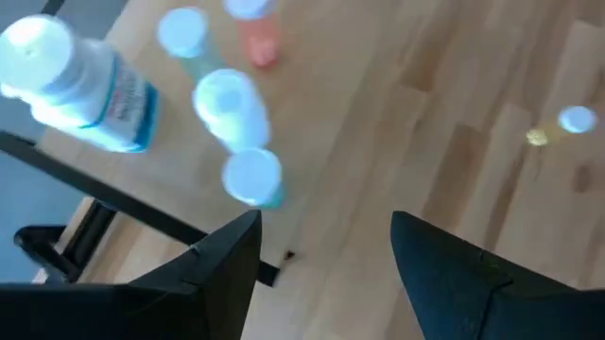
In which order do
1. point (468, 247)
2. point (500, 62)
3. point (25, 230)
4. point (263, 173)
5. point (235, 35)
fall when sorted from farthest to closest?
1. point (500, 62)
2. point (25, 230)
3. point (235, 35)
4. point (263, 173)
5. point (468, 247)

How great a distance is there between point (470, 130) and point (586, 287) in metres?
0.203

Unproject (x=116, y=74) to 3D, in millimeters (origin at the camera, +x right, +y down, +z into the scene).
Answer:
(-104, -55, 168)

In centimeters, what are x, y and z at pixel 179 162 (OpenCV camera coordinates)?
(-8.7, -0.7, 21.1)

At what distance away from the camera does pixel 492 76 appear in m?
0.374

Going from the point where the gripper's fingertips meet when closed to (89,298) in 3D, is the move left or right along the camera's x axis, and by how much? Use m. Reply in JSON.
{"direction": "left", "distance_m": 0.034}

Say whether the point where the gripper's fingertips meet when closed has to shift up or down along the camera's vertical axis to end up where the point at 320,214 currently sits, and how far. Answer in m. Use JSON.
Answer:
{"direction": "down", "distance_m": 0.029}

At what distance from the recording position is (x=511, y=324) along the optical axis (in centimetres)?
5.5

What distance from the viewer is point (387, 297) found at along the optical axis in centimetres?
32.5

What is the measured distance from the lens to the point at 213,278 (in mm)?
61

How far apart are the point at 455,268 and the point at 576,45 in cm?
46.8

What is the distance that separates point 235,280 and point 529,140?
15.82 inches

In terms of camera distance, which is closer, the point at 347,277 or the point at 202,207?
the point at 202,207

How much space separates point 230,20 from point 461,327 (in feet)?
0.779

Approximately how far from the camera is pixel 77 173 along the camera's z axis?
0.177m

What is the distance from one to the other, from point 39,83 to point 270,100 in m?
0.126

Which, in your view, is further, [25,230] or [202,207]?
[25,230]

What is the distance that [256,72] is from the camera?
222mm

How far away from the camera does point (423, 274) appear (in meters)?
0.084

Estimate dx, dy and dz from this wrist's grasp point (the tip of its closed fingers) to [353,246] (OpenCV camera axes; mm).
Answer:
(43, 63, 228)

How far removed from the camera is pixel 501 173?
1.143ft

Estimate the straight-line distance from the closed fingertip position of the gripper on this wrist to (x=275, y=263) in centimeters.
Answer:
9.7

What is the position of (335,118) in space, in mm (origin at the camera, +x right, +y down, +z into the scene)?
(21, -38, 213)

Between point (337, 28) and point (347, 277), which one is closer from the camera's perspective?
point (337, 28)

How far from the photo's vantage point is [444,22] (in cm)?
39.2

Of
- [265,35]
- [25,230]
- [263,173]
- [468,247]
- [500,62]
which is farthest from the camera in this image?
[500,62]

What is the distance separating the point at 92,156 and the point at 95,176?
15 mm
